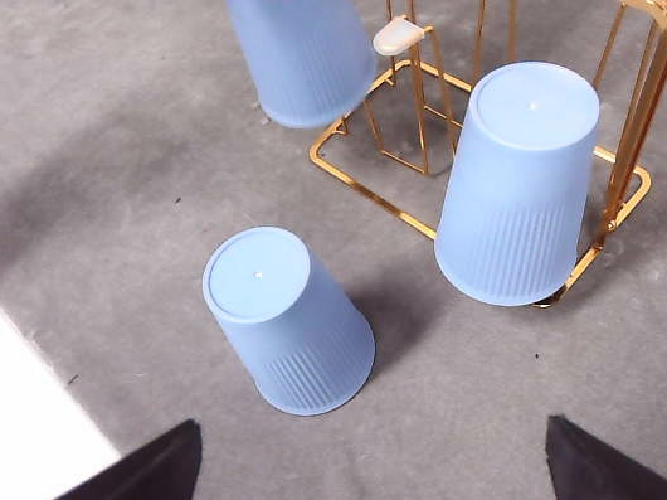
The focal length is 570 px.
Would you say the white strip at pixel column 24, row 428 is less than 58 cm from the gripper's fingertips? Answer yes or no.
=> yes
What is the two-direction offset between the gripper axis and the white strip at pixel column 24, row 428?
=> left by 23.6 cm, then down by 14.8 cm
